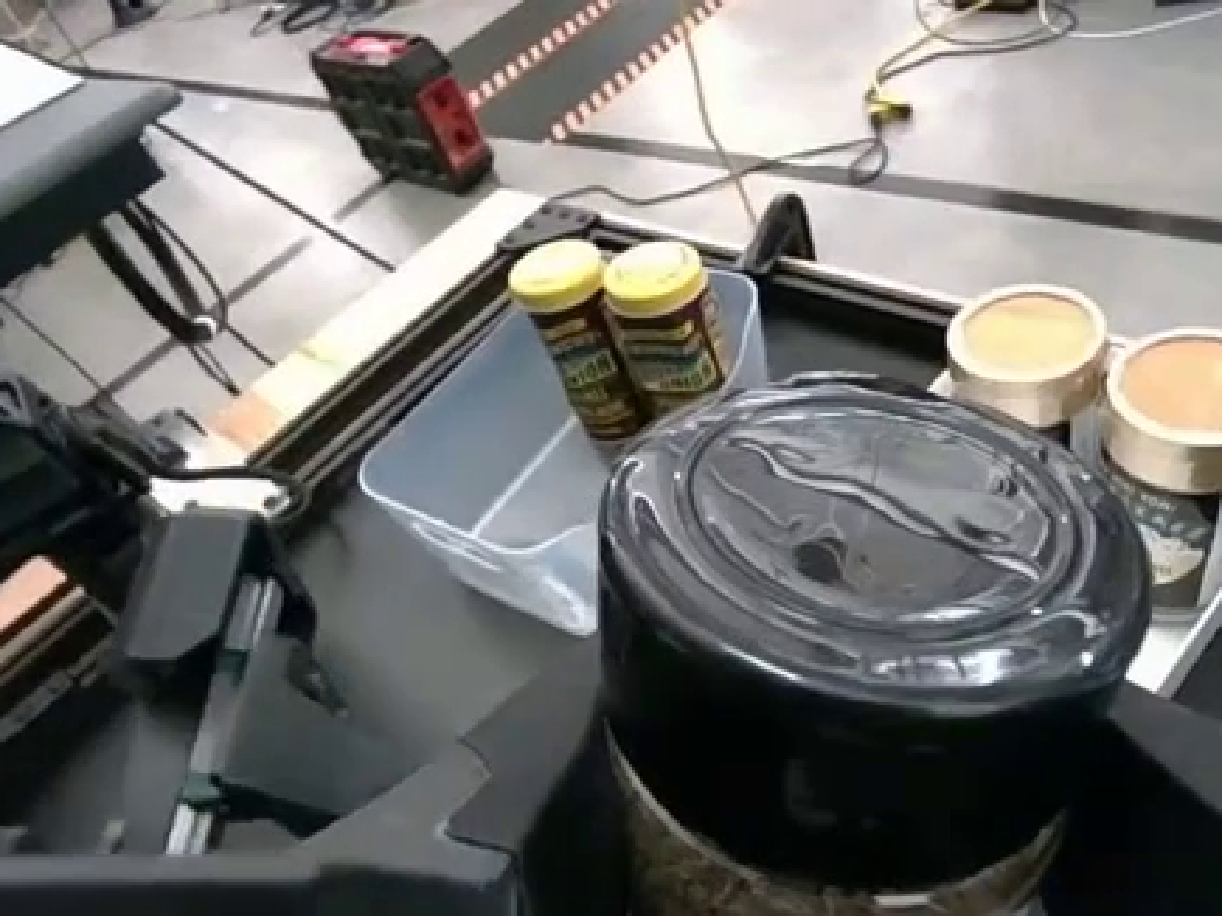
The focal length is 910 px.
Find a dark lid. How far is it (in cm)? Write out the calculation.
Pixel: (877, 605)
Edge pixels: (601, 546), (1090, 715)
Span in pixels = sqrt((1090 - 601)**2 + (715 - 546)**2) = 517 px
Real span ~ 4.1 cm
Depth = focal length * real span / span in pixels = 910 * 4.1 / 517 = 7.2 cm
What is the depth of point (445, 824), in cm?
6.1
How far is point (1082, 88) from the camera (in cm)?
242.9
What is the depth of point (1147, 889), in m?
0.07
